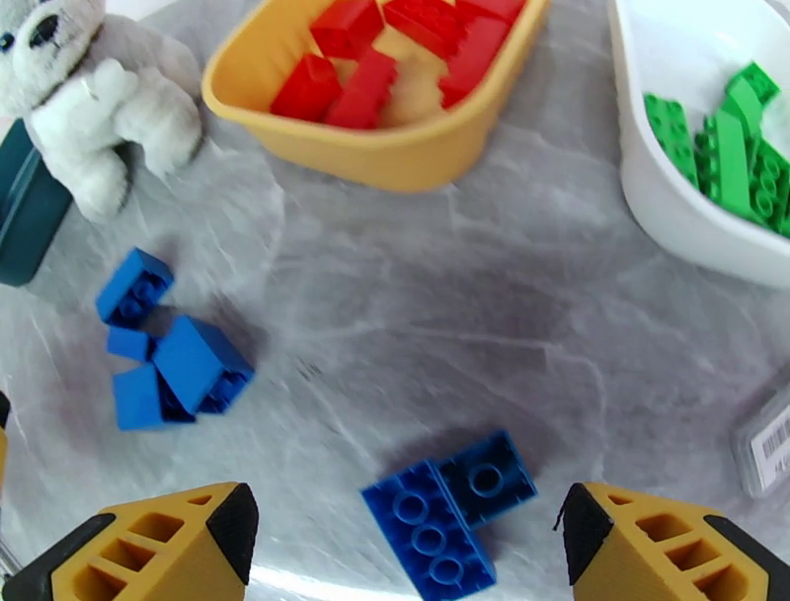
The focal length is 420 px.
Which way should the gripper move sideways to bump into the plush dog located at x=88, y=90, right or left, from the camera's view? left
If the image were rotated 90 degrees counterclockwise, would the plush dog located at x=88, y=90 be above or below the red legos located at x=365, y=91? below
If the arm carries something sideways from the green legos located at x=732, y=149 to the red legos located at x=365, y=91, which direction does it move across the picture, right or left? left
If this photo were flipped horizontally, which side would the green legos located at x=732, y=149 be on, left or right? left
